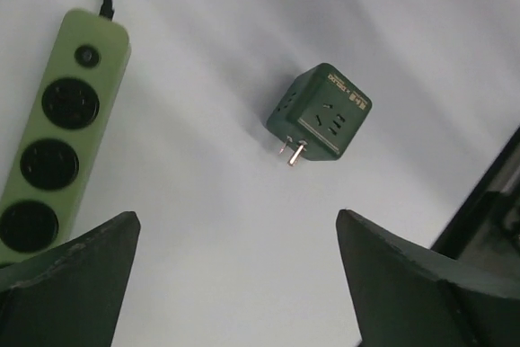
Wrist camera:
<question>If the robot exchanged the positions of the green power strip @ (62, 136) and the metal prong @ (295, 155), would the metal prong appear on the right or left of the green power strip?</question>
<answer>Left.</answer>
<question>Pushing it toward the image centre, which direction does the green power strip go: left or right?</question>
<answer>Right.</answer>
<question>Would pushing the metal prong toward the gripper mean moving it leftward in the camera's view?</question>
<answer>Yes.</answer>
